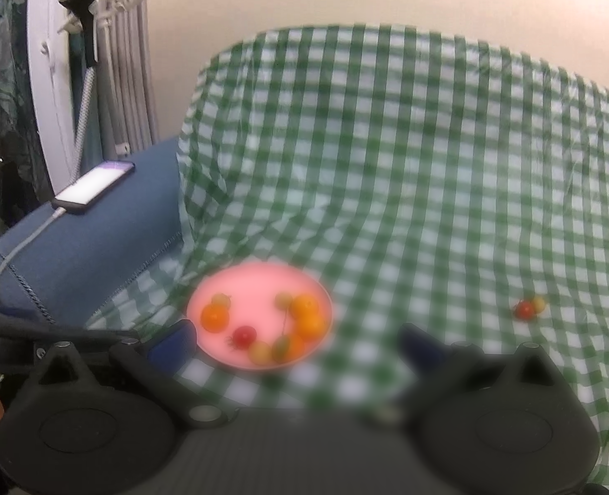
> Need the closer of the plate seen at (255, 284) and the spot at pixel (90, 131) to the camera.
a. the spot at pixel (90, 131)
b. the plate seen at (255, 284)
b. the plate seen at (255, 284)
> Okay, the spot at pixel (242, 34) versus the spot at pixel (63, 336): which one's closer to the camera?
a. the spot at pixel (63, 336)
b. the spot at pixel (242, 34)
a. the spot at pixel (63, 336)
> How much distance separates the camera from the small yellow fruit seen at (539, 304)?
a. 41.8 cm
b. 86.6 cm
a. 41.8 cm
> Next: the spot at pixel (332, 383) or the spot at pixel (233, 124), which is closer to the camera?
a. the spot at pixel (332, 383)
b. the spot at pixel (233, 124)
a. the spot at pixel (332, 383)
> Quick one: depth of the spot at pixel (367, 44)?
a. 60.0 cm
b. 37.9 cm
a. 60.0 cm
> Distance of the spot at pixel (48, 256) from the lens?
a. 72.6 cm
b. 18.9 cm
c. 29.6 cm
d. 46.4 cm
c. 29.6 cm
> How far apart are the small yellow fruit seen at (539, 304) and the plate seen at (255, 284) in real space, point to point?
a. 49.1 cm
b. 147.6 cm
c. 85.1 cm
a. 49.1 cm
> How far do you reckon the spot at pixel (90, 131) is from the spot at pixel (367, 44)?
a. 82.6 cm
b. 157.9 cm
a. 82.6 cm
